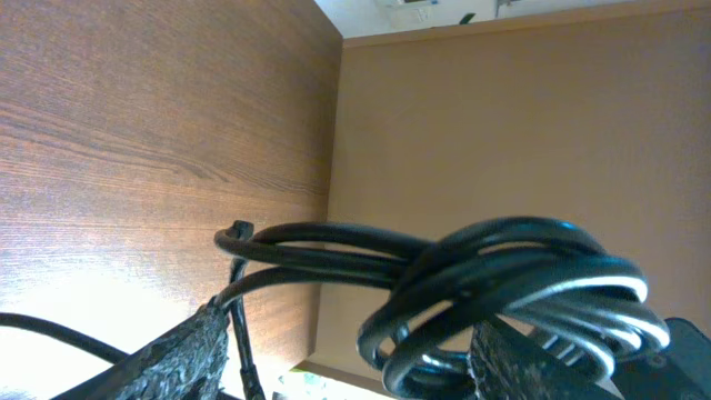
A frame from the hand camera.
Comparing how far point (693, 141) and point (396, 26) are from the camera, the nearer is point (693, 141).
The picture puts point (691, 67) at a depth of 27.1 in.
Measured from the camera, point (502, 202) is 30.8 in away.
